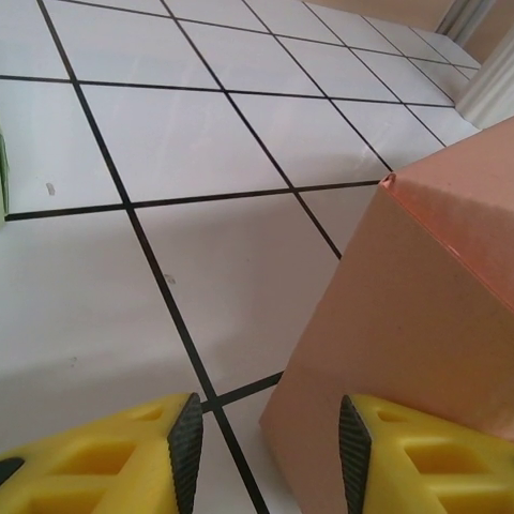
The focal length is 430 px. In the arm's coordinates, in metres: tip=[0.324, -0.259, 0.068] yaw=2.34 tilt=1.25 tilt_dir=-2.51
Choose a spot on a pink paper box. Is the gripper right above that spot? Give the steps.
Pink paper box: at (437, 320)
Going straight down, the gripper lands at: (199, 487)
Gap right in the picture ≈ 0.018 m
Gap up in the picture ≈ 0.006 m
Picture right, in the arm's axes = (cos(yaw), sin(yaw)) = (cos(2.34), sin(2.34)) = (-0.696, 0.718)
Picture up, in the arm's axes = (-sin(yaw), cos(yaw)) = (-0.718, -0.696)
Move = gap right * picture right + gap up * picture up = 0.018 * (-0.696, 0.718) + 0.006 * (-0.718, -0.696) = (-0.017, 0.009) m
Target = tip + move = (0.324, -0.259) + (-0.017, 0.009) = (0.307, -0.250) m
Distance to move = sqrt((-0.017)^2 + 0.009^2) = 0.019 m
Lined up (within 0.02 m)? 0.019 < 0.02, so yes
